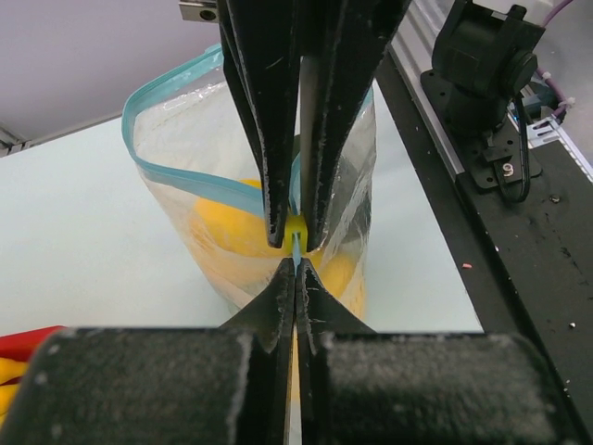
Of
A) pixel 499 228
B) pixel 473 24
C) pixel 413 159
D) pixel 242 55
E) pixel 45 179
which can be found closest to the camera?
pixel 242 55

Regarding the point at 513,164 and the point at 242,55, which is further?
the point at 513,164

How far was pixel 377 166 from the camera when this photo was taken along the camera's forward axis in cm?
45.3

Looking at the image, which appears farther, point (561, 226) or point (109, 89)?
point (109, 89)

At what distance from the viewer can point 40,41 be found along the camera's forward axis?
576mm

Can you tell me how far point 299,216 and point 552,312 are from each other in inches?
12.25

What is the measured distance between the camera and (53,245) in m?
0.52

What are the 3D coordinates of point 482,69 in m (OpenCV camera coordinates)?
(0.167, -0.142, 0.328)

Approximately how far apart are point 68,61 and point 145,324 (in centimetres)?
48.7

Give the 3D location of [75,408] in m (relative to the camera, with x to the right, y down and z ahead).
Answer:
(-0.019, 0.015, 0.030)

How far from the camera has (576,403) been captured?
29.7 centimetres

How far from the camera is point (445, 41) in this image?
1.121 ft

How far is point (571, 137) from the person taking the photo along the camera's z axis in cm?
40.6

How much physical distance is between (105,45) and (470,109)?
58.0cm

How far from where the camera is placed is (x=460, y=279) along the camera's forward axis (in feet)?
1.20

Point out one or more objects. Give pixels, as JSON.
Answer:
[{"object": "blue zipper", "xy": [199, 181]}]

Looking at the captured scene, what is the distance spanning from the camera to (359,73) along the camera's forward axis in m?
0.10

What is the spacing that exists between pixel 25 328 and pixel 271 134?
521 mm
